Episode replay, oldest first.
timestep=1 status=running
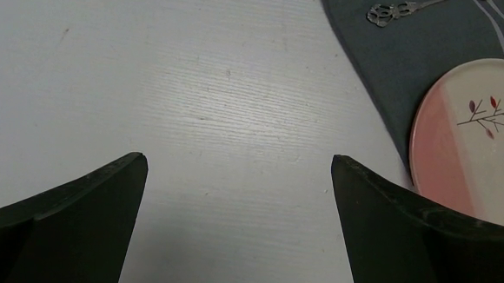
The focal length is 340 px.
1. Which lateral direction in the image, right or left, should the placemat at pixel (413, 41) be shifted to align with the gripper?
Left
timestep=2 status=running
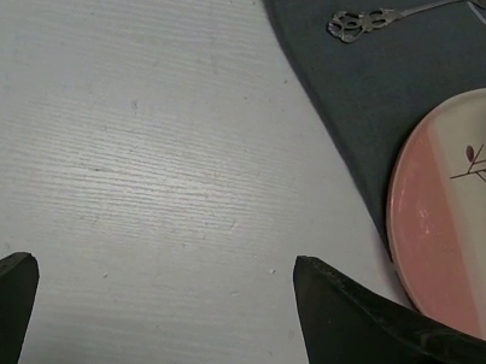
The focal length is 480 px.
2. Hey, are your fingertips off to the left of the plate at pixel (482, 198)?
Yes
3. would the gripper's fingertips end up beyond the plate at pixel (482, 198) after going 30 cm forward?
Yes
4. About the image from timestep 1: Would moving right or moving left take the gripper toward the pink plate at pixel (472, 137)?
Right
